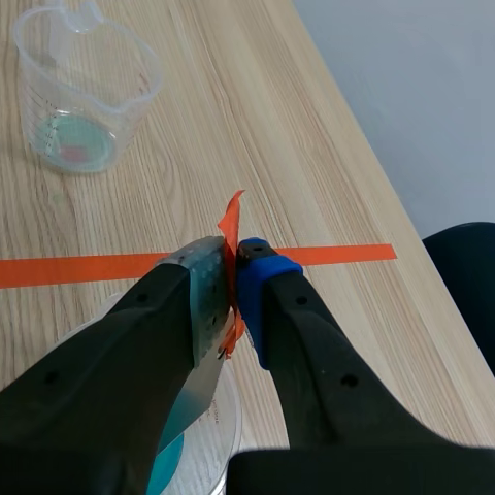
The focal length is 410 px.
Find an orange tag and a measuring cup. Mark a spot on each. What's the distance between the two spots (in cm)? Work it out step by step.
Orange tag: pixel (232, 332), depth ≈ 14.0 cm
Measuring cup: pixel (91, 74), depth ≈ 32.3 cm
Difference across the image ≈ 21.4 cm
Depth difference = 32.3 - 14.0 = 18.3 cm
Total distance = √(difference across the image² + depth difference²) = √(21.4² + 18.3²) = 28.2 cm
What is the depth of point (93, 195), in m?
0.30
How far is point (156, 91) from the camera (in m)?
0.27
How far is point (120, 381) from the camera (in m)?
0.07
